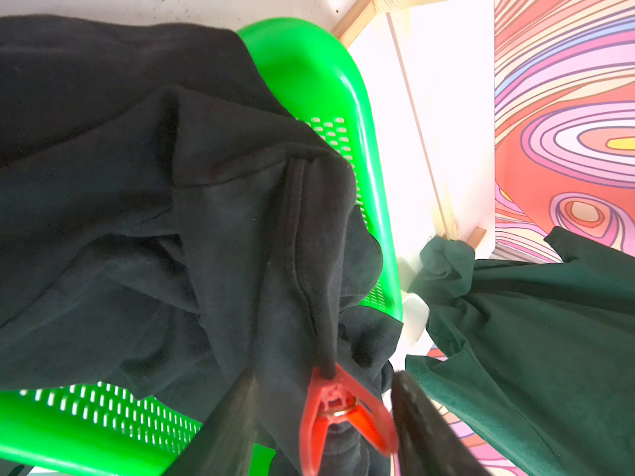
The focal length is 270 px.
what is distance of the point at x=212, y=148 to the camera About 10.4 centimeters.
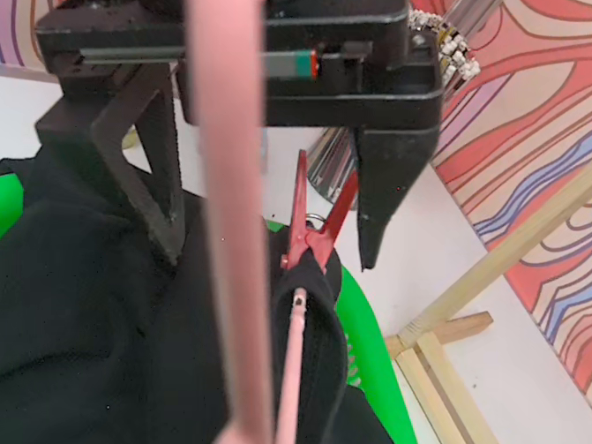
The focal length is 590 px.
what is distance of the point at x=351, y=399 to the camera About 32.6 centimeters.
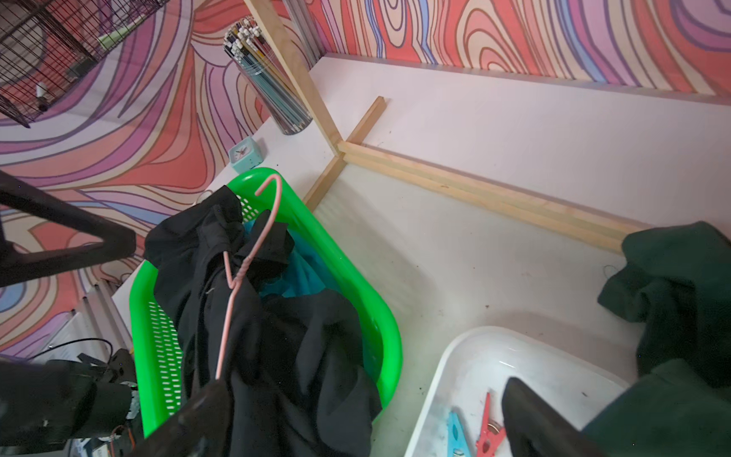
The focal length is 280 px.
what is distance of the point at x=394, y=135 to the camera About 51.9 centimeters.
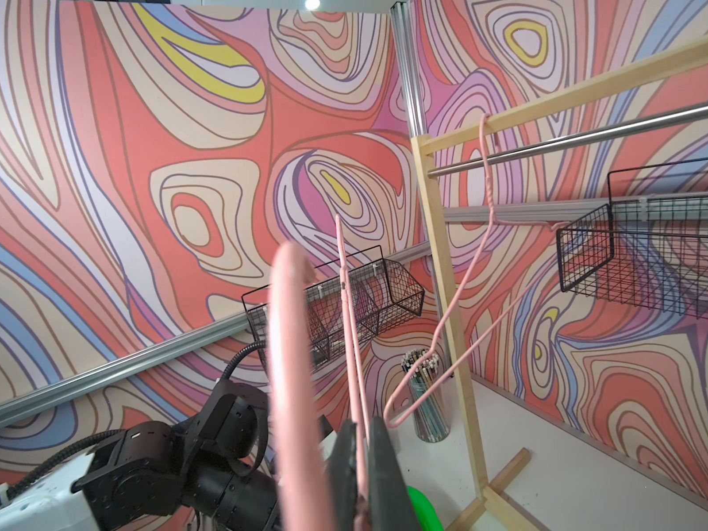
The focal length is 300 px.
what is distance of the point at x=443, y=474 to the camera About 60.5 centimeters.
